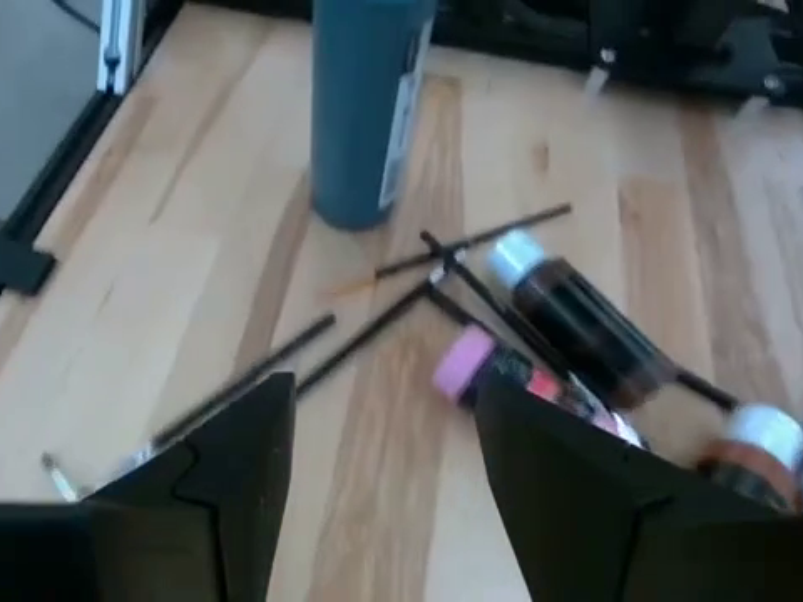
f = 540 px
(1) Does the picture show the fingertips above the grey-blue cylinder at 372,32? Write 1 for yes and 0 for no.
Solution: 0
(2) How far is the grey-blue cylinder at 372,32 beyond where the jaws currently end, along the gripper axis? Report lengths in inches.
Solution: 5.2
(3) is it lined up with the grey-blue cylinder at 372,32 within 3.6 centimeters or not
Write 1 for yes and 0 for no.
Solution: 0
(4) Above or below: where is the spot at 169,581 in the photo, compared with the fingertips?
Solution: below
